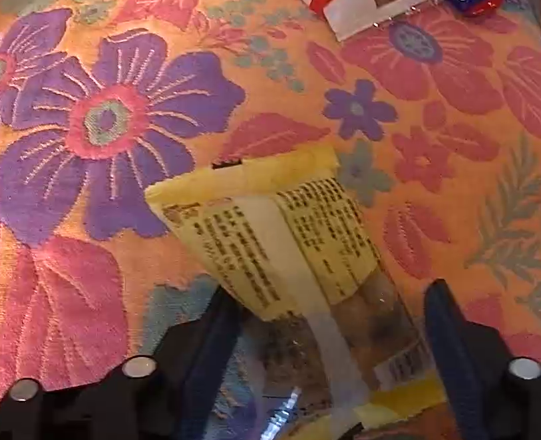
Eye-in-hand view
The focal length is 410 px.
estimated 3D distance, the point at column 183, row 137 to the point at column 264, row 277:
78 millimetres
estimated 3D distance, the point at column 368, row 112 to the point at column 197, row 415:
139 millimetres
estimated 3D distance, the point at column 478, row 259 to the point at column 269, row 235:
83 millimetres
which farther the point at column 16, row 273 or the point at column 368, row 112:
The point at column 368, row 112
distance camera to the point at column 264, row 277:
105 millimetres
